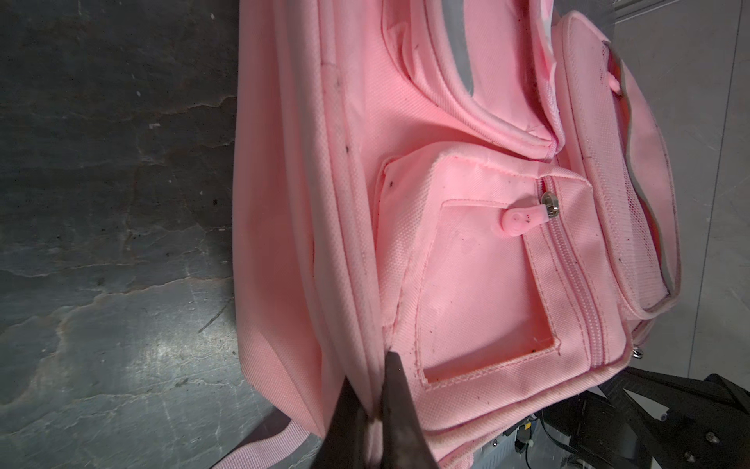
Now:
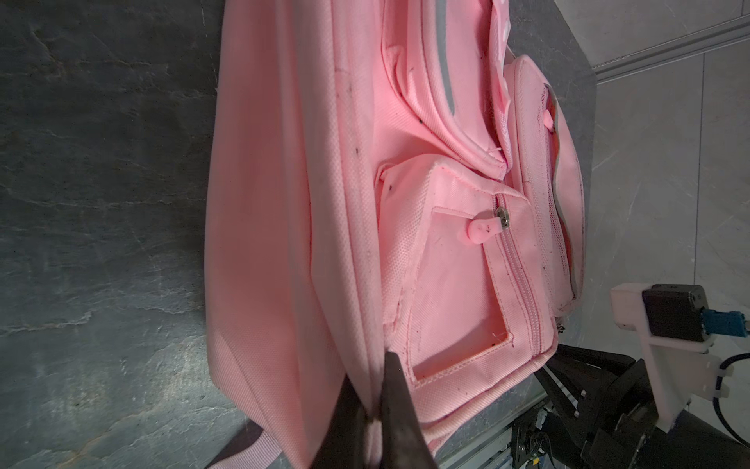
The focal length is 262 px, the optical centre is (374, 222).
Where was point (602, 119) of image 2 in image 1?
hidden
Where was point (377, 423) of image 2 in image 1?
on the gripper
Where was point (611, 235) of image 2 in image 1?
hidden
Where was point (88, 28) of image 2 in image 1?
out of view
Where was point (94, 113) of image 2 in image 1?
out of view
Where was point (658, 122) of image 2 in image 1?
[682, 65]
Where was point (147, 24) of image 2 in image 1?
out of view
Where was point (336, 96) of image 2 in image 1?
moved
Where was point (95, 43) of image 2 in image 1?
out of view
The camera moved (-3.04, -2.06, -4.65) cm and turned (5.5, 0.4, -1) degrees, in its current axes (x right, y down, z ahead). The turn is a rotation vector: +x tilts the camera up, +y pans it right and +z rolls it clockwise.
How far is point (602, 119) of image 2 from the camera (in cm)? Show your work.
In image 1: hidden, so can't triangulate
Depth ≈ 72.7 cm
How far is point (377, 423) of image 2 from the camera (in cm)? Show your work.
In image 1: it moves with the camera, so can't triangulate
Depth ≈ 6.9 cm
